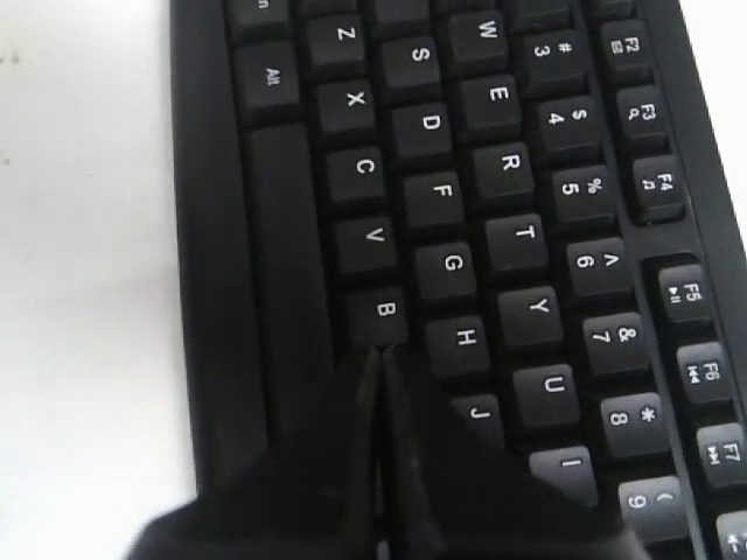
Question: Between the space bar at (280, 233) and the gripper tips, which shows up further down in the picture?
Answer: the gripper tips

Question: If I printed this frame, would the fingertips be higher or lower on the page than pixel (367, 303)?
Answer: lower

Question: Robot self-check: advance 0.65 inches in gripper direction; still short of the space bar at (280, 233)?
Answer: yep

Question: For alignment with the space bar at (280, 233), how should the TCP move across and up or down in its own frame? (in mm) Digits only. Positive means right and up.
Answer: -25, 27

